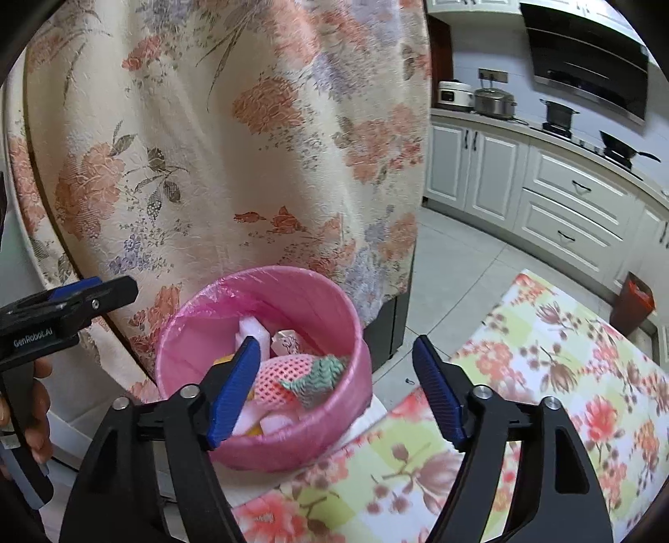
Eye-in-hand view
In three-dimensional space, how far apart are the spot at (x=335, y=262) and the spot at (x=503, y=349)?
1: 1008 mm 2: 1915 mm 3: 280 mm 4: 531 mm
3
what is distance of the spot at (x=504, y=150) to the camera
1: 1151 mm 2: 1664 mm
1
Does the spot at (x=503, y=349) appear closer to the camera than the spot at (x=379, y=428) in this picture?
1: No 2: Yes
1
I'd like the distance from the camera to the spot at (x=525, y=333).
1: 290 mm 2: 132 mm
1
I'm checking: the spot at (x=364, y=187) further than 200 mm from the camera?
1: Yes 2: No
1
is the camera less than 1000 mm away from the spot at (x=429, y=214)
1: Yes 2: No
2
